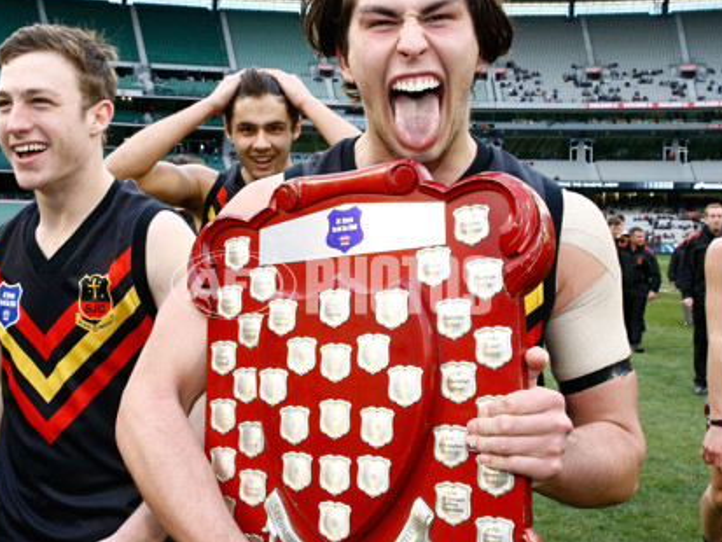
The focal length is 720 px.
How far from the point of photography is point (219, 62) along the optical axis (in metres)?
50.9

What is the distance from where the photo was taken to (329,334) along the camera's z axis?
1.24 m

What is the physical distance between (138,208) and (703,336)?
821cm

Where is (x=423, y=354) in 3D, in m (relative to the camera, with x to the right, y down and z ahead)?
(0.10, 0.13, 1.15)

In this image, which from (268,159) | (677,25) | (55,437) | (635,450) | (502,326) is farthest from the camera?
(677,25)

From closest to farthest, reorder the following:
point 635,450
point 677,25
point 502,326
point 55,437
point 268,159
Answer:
point 502,326 < point 635,450 < point 55,437 < point 268,159 < point 677,25

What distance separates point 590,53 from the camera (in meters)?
53.2

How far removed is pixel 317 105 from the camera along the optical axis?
3.12 metres

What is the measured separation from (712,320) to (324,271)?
3267 mm

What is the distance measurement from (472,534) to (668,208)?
54373 mm

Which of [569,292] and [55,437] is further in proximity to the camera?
[55,437]

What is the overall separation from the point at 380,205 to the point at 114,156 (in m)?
2.69

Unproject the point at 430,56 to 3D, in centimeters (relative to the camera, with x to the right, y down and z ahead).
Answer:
(14, -43, 145)

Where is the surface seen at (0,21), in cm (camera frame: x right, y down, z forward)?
(-2371, -1639, 4667)

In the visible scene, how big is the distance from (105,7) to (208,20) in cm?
709

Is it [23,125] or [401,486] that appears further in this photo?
[23,125]

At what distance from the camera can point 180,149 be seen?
51.8 m

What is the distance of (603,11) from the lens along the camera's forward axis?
52926 mm

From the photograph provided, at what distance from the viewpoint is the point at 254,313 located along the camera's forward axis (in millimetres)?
1306

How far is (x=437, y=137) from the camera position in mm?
1480

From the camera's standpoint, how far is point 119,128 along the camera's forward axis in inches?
1969

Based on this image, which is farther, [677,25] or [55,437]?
[677,25]

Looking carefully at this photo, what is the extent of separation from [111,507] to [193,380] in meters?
0.91
